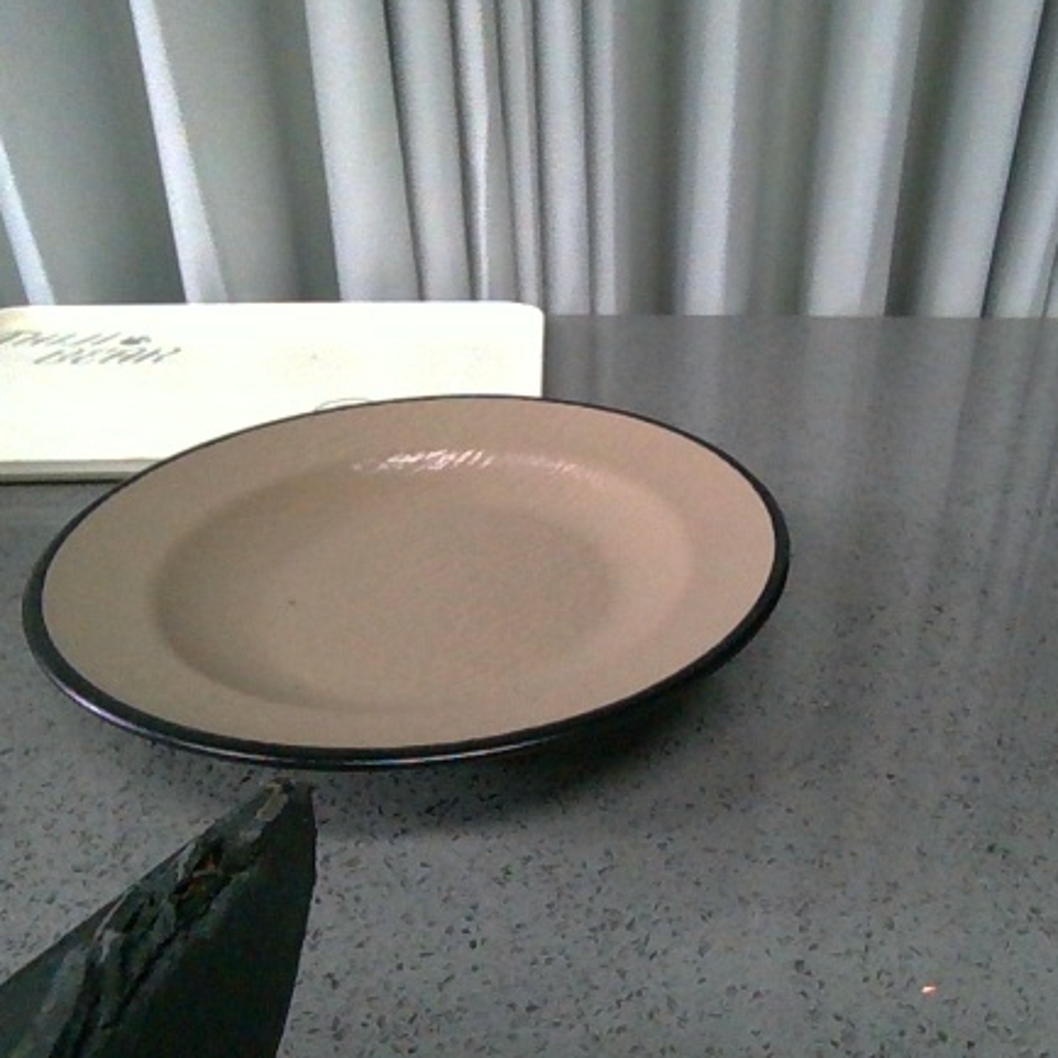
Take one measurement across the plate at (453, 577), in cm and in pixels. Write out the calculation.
Real size ~ 21.2 cm
Opposite edges: (25, 624), (785, 540)
Size in pixels = sqrt((785 - 25)**2 + (624 - 540)**2) = 765 px
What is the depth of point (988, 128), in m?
0.66
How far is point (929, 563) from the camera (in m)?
0.39
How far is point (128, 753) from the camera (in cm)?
28.3
